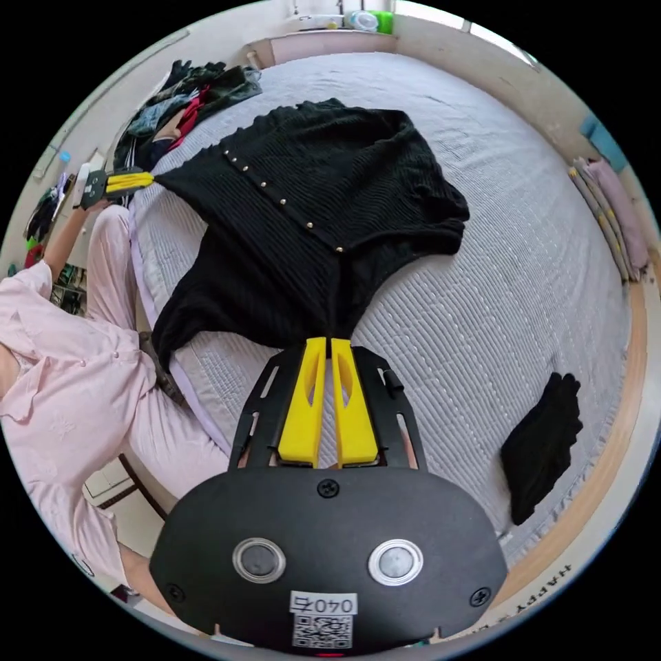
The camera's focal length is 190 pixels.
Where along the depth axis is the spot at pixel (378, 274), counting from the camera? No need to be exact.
Around 207 millimeters
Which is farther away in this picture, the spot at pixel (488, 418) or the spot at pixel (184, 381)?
The spot at pixel (184, 381)
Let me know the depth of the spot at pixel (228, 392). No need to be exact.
Around 220 millimeters
